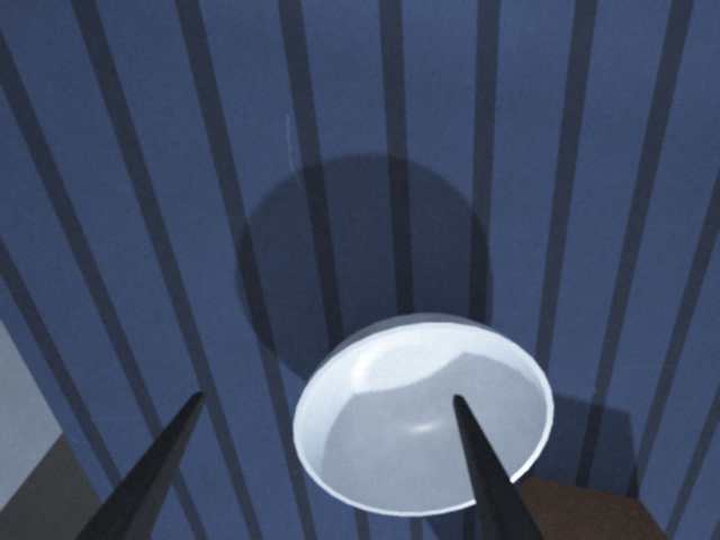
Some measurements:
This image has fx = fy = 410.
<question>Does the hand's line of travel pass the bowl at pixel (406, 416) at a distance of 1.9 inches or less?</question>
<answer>No</answer>
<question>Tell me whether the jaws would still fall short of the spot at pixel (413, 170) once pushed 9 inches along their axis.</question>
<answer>No</answer>
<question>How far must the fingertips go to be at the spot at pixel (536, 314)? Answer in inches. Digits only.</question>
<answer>6.1</answer>
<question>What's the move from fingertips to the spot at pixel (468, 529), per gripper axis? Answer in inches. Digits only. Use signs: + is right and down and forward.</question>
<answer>(+3.7, +9.0, +3.7)</answer>
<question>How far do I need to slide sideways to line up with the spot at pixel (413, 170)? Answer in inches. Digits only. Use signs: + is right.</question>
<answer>+1.4</answer>
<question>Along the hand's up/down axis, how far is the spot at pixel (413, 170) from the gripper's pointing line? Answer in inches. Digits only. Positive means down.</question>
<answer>-2.0</answer>
